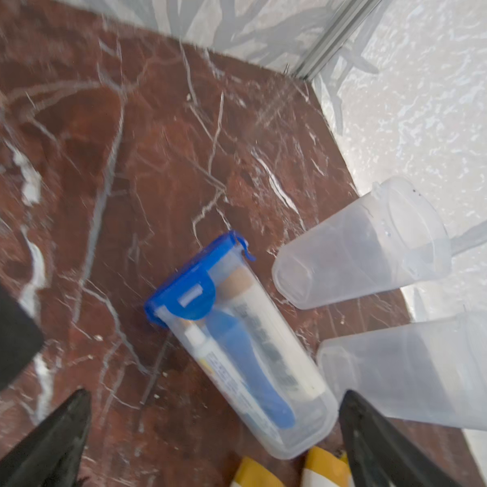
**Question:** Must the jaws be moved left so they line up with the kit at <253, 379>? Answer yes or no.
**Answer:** no

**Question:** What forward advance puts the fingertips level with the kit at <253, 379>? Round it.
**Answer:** 0.07 metres

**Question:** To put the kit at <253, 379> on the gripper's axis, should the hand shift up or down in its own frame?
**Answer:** down

